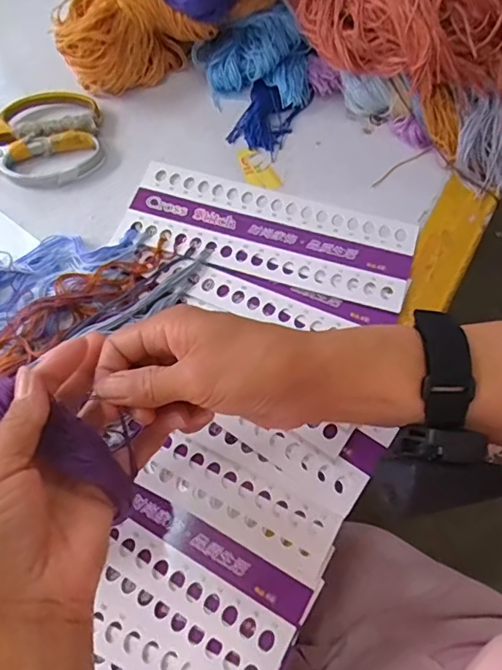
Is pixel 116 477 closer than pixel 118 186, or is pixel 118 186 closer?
pixel 116 477

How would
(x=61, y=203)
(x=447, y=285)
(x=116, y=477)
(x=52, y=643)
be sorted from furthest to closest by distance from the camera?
(x=61, y=203), (x=447, y=285), (x=116, y=477), (x=52, y=643)

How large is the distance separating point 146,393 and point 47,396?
0.170 ft

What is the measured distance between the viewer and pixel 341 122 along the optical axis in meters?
0.483

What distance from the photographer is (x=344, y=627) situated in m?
0.412

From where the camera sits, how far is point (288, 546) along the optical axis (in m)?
0.345

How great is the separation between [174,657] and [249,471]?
0.122m

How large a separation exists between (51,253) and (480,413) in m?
0.347

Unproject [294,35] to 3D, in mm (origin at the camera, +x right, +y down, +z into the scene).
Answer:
(39, -270, 467)

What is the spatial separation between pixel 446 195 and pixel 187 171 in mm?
227

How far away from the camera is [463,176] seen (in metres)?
0.444

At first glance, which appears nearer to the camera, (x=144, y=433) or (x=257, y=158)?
(x=144, y=433)

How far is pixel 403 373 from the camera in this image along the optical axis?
10.85 inches

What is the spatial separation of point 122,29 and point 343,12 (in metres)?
0.195

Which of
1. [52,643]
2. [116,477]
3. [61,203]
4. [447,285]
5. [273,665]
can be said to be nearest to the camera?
[52,643]

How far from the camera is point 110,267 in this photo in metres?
0.419

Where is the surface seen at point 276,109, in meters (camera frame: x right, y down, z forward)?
(0.023, -0.208, 0.478)

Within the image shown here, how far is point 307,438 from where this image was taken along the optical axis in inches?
14.51

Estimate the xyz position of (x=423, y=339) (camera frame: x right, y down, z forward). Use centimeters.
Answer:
(9.4, 0.3, 28.4)

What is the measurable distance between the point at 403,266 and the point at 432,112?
13.3 centimetres

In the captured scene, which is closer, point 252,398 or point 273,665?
point 252,398

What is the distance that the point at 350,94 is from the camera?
1.539ft

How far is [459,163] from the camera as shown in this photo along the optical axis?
438mm
